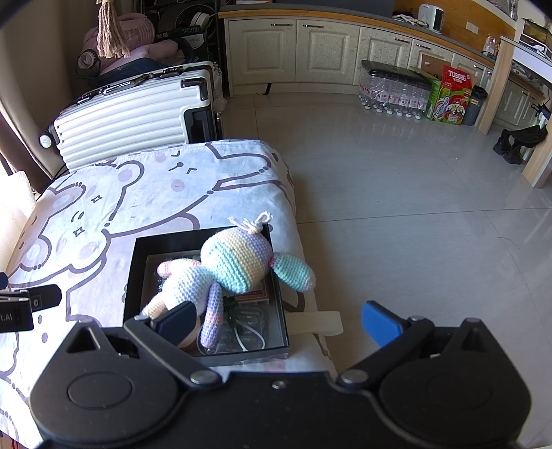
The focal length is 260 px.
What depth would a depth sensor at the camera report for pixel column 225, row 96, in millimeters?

1244

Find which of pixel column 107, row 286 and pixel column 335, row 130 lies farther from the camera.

pixel column 335, row 130

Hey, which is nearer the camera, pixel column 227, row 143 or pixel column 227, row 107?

pixel column 227, row 143

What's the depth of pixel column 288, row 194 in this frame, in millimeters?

547

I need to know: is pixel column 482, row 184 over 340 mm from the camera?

Yes

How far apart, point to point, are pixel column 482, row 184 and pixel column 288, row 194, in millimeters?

918

